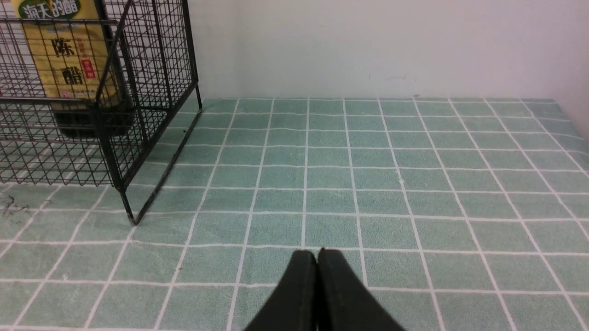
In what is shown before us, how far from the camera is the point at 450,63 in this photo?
21.63 inches

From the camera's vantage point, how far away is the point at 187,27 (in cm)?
50.2

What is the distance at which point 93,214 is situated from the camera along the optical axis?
0.382m

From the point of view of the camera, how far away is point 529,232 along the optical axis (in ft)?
1.162

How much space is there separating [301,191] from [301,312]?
1.059 feet

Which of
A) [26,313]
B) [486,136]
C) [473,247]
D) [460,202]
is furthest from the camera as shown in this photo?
[486,136]

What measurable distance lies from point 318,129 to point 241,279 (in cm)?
24.0

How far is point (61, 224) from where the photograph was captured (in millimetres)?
370

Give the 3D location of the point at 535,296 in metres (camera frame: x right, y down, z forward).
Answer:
(0.167, 0.089, 0.301)

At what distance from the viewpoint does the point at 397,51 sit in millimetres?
541

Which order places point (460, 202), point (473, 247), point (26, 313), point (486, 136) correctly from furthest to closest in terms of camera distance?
point (486, 136) > point (460, 202) > point (473, 247) > point (26, 313)

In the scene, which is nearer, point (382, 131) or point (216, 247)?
point (216, 247)

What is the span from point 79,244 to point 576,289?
389 millimetres

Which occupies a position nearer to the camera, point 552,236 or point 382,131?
point 552,236

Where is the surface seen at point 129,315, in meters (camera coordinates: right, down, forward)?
(-0.121, 0.099, 0.293)

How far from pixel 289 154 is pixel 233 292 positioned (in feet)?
0.626

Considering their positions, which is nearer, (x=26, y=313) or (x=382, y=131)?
(x=26, y=313)

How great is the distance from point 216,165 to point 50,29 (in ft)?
0.622

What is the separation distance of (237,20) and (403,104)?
9.42 inches

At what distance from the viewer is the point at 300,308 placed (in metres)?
0.083

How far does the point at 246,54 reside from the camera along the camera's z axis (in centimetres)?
54.8

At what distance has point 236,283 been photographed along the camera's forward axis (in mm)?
313

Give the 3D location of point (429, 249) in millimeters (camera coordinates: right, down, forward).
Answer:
(102, 62, 340)
